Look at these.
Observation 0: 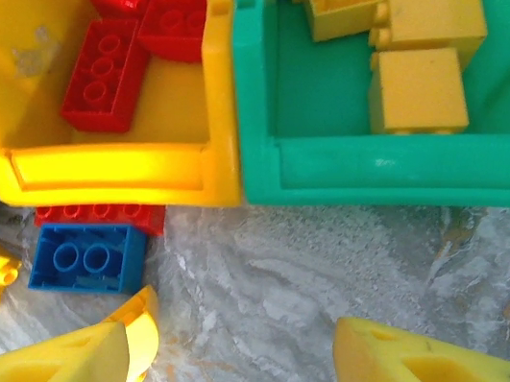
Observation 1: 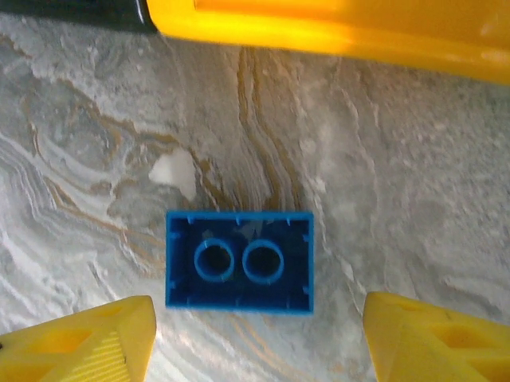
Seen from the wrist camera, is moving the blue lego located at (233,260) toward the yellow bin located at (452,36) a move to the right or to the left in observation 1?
right
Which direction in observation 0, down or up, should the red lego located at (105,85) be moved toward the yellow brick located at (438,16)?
up
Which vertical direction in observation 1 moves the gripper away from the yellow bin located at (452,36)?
down
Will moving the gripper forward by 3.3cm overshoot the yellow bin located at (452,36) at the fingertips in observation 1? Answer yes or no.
yes
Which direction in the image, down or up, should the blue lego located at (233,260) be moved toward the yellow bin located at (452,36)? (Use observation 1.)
up
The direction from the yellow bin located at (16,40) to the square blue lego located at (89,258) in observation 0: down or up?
down
